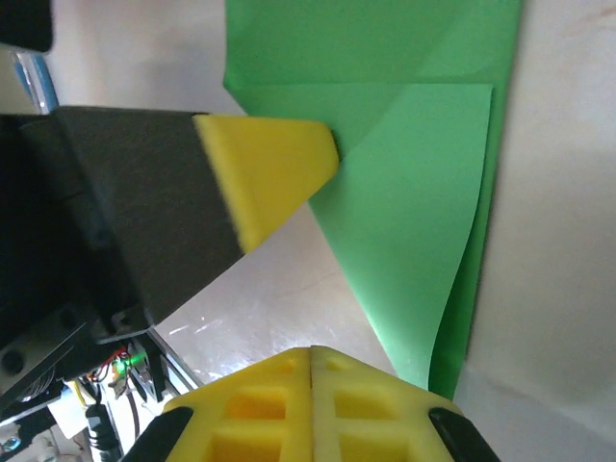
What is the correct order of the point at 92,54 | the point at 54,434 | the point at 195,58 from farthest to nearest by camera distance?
the point at 54,434 > the point at 92,54 > the point at 195,58

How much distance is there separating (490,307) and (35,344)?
0.114 m

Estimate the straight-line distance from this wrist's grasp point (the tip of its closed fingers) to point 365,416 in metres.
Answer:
0.023

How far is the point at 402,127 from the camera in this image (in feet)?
0.308

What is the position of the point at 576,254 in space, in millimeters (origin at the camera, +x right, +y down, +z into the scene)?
(54, 5, 74)

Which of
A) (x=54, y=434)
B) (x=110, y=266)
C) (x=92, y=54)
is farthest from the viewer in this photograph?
(x=54, y=434)

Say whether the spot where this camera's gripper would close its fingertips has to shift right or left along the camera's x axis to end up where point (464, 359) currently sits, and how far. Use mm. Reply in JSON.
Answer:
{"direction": "right", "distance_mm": 41}

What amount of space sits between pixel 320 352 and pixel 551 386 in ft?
0.175

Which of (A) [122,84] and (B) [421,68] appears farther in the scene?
(A) [122,84]

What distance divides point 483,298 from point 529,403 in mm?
27

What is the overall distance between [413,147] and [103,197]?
2.98 inches

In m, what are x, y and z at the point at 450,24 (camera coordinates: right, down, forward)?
(0.031, -0.044, 0.079)

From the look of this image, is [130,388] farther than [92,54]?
Yes

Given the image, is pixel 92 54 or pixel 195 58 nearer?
pixel 195 58

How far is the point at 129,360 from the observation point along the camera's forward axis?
0.385 meters

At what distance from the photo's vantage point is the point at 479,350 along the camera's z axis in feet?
0.316

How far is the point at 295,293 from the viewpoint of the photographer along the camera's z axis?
0.150m

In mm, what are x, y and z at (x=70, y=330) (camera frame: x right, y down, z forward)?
(-67, 28, 106)

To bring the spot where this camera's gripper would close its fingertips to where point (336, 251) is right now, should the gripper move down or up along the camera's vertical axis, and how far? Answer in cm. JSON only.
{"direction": "up", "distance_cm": 2.7}

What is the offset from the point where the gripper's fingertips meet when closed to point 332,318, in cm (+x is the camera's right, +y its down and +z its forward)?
(0.8, -0.2, 4.3)

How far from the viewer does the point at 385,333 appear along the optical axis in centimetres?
11.9

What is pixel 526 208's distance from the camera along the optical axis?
0.079 meters

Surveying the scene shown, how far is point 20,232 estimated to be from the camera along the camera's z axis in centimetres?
9.1

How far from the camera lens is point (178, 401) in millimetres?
66

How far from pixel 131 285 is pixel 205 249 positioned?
24mm

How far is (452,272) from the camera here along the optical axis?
0.095m

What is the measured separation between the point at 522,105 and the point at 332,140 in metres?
0.049
